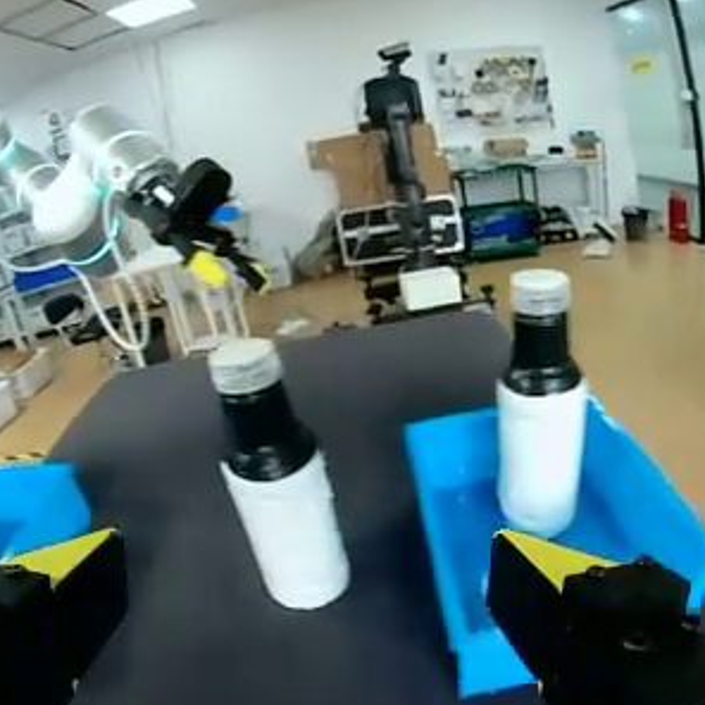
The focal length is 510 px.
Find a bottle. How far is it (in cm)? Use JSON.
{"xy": [275, 463], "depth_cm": 29.6}
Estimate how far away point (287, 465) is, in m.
0.298
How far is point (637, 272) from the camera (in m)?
3.014
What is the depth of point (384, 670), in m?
0.280
